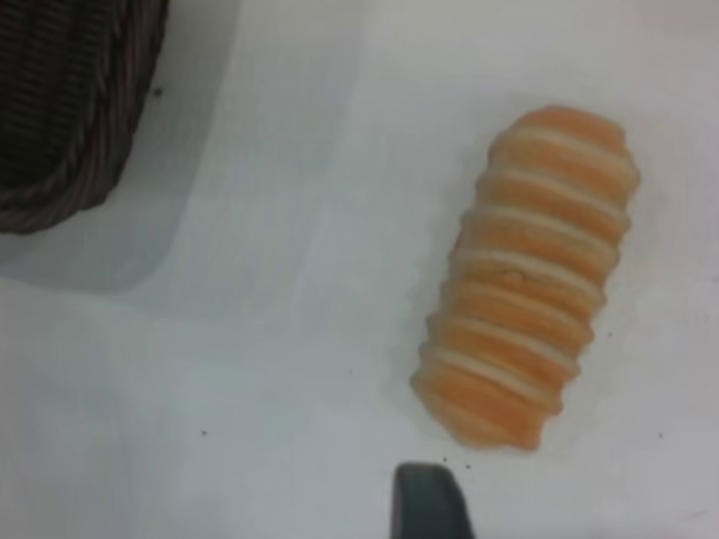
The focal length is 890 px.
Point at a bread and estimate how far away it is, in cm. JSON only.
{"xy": [534, 259], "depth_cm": 35.7}
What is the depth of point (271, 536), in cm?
39.0
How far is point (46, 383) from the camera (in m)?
0.427
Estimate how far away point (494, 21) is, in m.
0.436
